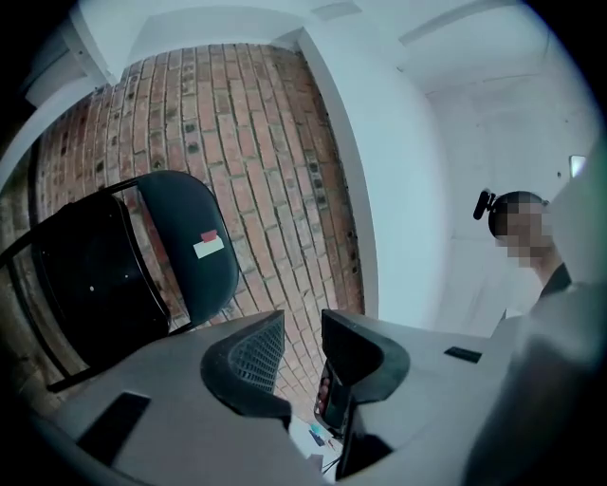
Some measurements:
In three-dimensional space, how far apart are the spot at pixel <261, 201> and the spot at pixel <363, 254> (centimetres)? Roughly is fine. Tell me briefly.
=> distance from the spot at pixel <261, 201> to the spot at pixel <363, 254> is roughly 47 cm
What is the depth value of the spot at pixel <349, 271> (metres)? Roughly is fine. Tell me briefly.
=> The estimated depth of the spot at pixel <349, 271> from the camera is 0.68 m.
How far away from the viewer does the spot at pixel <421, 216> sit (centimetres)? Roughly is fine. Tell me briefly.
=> From the viewpoint of this photo, the spot at pixel <421, 216> is 72 cm away.
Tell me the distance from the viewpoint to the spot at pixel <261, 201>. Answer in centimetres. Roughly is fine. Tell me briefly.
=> The spot at pixel <261, 201> has a depth from the camera of 45 cm.
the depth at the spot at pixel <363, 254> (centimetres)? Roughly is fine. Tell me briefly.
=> Seen from the camera, the spot at pixel <363, 254> lies at a depth of 60 cm.
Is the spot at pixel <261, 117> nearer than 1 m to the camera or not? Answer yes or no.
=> yes
